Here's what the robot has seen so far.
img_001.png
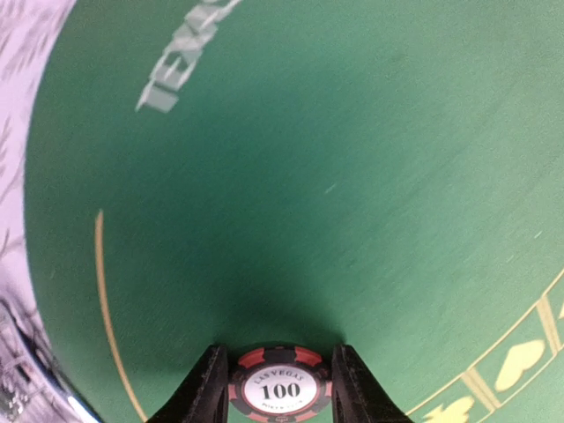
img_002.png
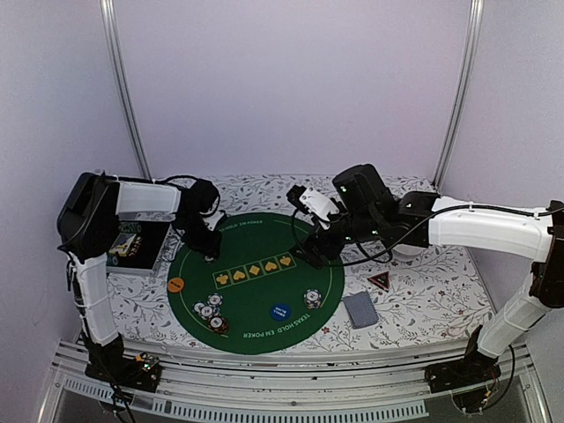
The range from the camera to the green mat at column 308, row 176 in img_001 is 0.080 m.
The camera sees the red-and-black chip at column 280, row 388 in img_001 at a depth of 0.084 m.
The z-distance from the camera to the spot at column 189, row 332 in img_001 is 0.091 m.
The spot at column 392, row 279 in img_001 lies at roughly 0.087 m from the camera.
